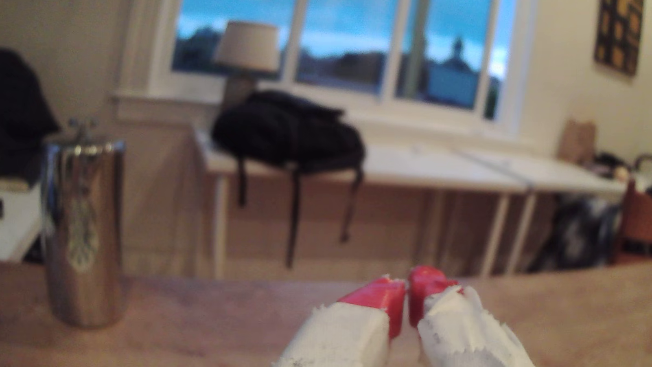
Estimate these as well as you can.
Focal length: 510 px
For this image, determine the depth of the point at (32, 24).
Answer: about 4.4 feet
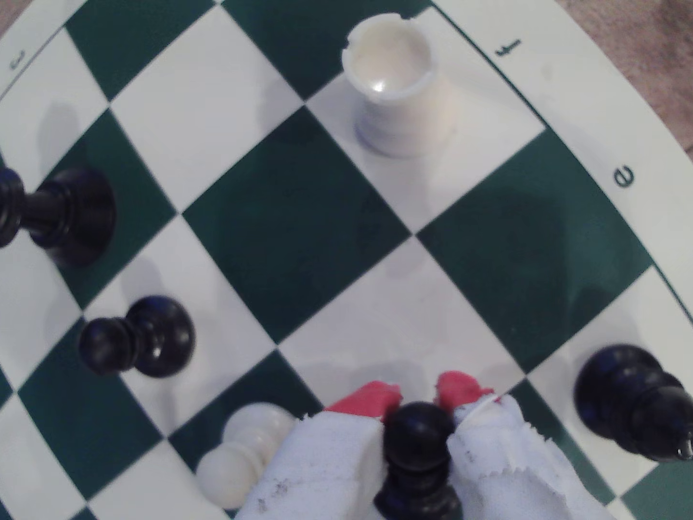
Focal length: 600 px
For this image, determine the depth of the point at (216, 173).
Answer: about 0.4 feet
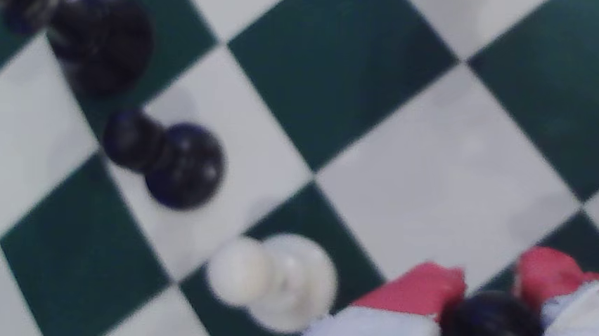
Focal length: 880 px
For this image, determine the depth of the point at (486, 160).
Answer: about 0.5 feet
